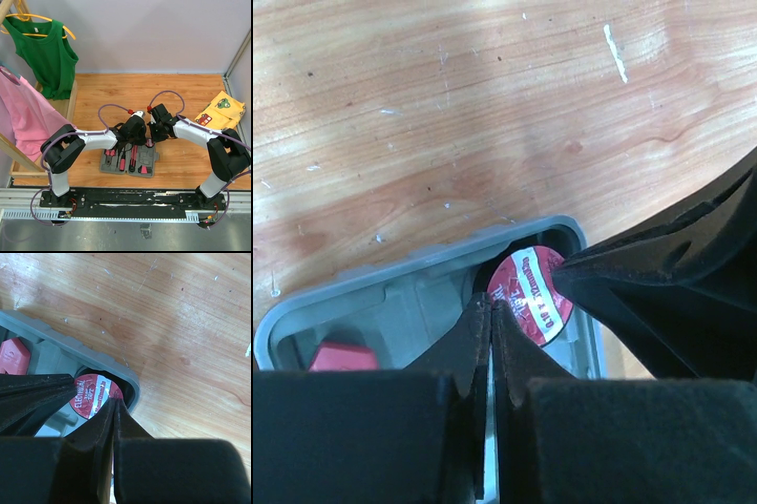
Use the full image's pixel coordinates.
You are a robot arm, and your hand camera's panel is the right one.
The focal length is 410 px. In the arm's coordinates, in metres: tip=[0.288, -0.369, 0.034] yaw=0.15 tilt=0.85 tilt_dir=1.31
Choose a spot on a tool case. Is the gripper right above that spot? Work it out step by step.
Tool case: at (268, 334)
Spot straight below the gripper: (466, 293)
Offset right in the picture: about -0.071 m
Offset up in the picture: about -0.002 m
Picture right, in the arm's axes = (cos(yaw), sin(yaw)) = (cos(0.15), sin(0.15)) = (0.989, 0.149)
Picture up, in the arm's axes = (-sin(yaw), cos(yaw)) = (-0.149, 0.989)
Move = offset right * picture right + offset up * picture up = -0.071 * (0.989, 0.149) + (-0.002) * (-0.149, 0.989) = (-0.070, -0.013) m
Goal = tip + move = (0.288, -0.369) + (-0.070, -0.013) = (0.218, -0.382) m
Distance to move = sqrt((-0.070)^2 + (-0.013)^2) = 0.071 m
Lined up (within 0.02 m)? 0.071 >= 0.02, so no
